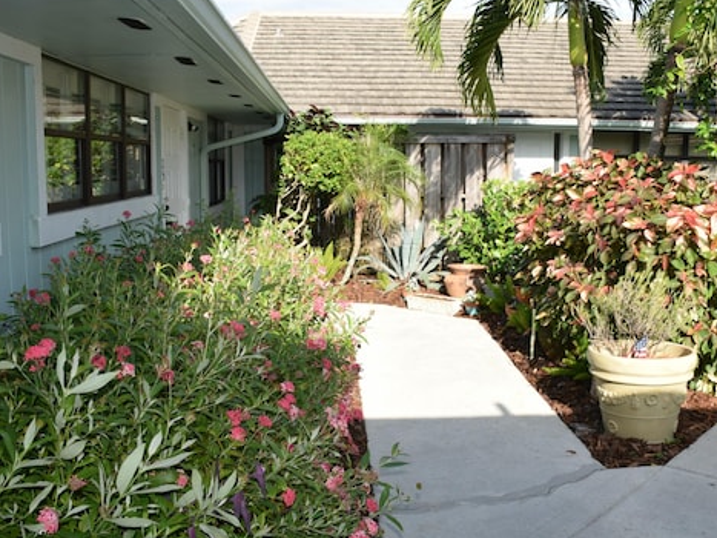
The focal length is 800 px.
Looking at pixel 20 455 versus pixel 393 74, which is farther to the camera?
pixel 393 74

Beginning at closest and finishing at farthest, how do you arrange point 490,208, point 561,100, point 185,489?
1. point 185,489
2. point 490,208
3. point 561,100

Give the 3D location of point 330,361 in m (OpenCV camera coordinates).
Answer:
(-0.13, 0.44, 3.75)

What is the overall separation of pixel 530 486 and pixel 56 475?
273 centimetres

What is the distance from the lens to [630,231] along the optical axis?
17.8 ft

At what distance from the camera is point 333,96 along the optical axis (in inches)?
452

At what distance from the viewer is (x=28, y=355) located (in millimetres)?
2048

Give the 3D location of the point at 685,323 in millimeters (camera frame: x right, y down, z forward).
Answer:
(2119, 353, 5140)

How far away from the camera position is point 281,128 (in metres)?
10.0

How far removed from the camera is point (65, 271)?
154 inches

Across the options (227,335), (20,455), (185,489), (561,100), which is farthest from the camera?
(561,100)

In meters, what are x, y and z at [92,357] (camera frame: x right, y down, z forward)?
(-0.77, 0.26, 2.33)

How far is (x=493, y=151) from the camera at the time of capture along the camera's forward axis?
10.7m

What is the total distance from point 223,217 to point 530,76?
613 cm

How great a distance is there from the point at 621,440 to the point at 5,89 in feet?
13.0

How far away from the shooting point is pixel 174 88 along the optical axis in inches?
277

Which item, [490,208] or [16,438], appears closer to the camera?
[16,438]

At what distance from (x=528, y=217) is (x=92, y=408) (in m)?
4.95

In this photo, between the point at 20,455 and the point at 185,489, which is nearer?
the point at 20,455

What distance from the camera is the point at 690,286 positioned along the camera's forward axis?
515 cm

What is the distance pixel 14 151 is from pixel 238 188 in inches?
311

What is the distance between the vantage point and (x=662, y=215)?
17.2 feet

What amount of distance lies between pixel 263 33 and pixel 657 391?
11148 mm
